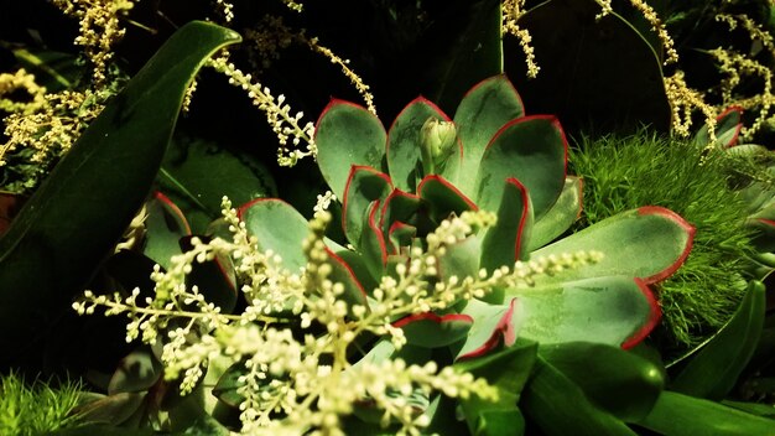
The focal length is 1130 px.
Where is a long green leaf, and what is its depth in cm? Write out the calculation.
Position in the image: (726, 351)
Opposite edges: (693, 395), (763, 284)
Apparent size = √((763 − 693)² + (395 − 284)²) = 131 px
Real size ≈ 4.6 cm
Depth = focal length × real size / apparent size = 1130 × 4.6 / 131 = 39.7 cm
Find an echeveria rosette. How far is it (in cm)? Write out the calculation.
Position in the image: (509, 191)
Opposite edges: (320, 124), (658, 306)
Apparent size = √((658 − 320)² + (306 − 124)²) = 384 px
Real size ≈ 14.2 cm
Depth = focal length × real size / apparent size = 1130 × 14.2 / 384 = 41.8 cm
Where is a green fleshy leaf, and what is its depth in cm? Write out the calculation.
Position in the image: (629, 245)
Opposite edges: (534, 257), (693, 235)
Apparent size = √((693 − 534)² + (257 − 235)²) = 161 px
Real size ≈ 5.8 cm
Depth = focal length × real size / apparent size = 1130 × 5.8 / 161 = 40.7 cm
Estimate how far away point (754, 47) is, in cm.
57.3
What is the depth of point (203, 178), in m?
0.468
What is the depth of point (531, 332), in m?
0.401
